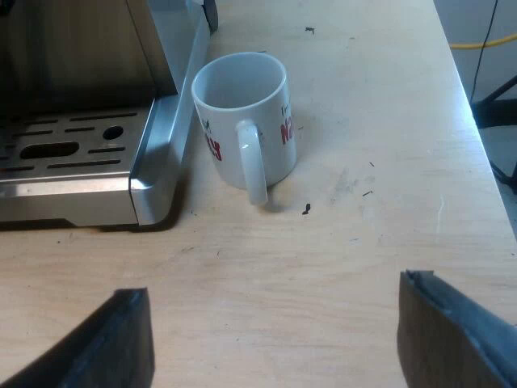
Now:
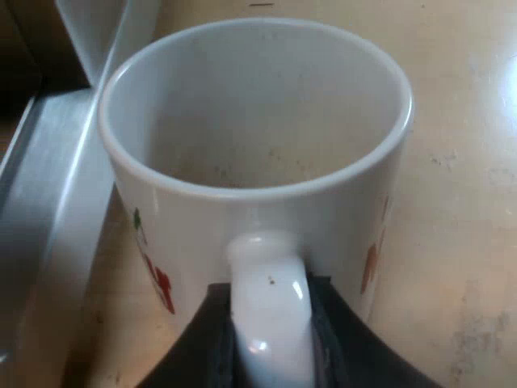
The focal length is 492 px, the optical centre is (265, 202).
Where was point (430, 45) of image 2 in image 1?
[347, 69]
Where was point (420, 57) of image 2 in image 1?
[340, 75]
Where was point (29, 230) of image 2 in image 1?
[160, 144]
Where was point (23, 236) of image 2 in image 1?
[158, 146]
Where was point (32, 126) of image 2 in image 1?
[156, 109]
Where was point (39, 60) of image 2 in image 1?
[157, 82]
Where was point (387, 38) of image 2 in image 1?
[324, 66]
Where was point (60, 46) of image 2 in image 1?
[166, 76]
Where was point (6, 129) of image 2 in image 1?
[146, 111]
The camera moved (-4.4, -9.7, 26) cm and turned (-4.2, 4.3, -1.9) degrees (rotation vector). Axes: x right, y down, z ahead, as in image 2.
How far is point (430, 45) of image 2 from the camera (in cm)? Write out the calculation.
In image 1: (347, 69)
Lens distortion: small
Corrected for the turn = (347, 69) rotated by (4.2, -4.3, 1.9) degrees = (316, 33)
Shift in x = 316 - 430 = -114 px
Pixels from centre = 316 - 265 = 51 px
Depth = (focal length * move right - pixels from centre * move ahead) / shift = (492 * (-4.4) - 51 * 26) / (-114) = (-2164.8 - 1326) / (-114) = -3490.8 / (-114) = 30.6 cm
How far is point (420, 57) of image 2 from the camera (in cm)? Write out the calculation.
In image 1: (340, 75)
Lens distortion: small
Corrected for the turn = (340, 75) rotated by (4.2, -4.3, 1.9) degrees = (309, 39)
Shift in x = 309 - 420 = -111 px
Pixels from centre = 309 - 265 = 44 px
Depth = (focal length * move right - pixels from centre * move ahead) / shift = (492 * (-4.4) - 44 * 26) / (-111) = (-2164.8 - 1144) / (-111) = -3308.8 / (-111) = 29.8 cm
